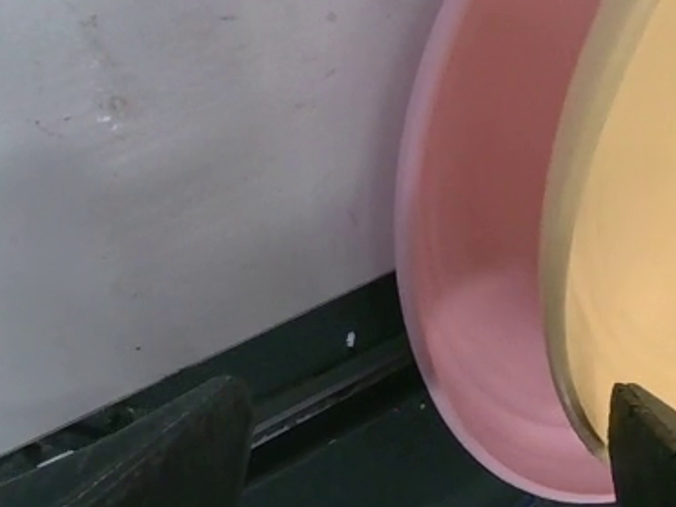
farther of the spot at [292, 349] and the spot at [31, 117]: the spot at [292, 349]
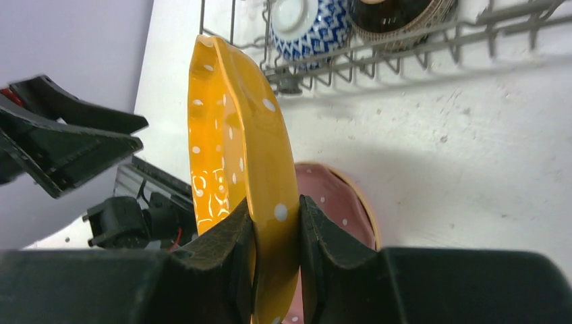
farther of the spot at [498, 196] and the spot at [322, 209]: the spot at [322, 209]
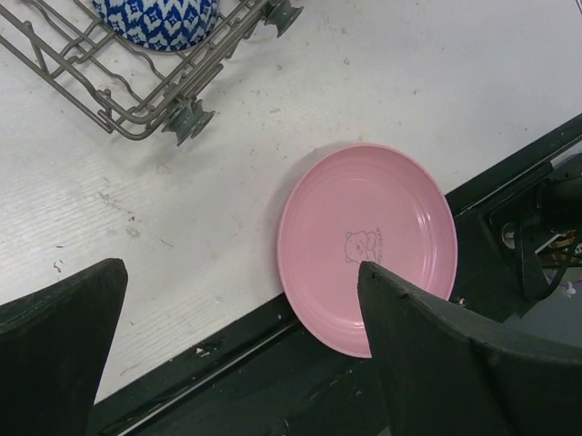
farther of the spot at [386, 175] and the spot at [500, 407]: the spot at [386, 175]
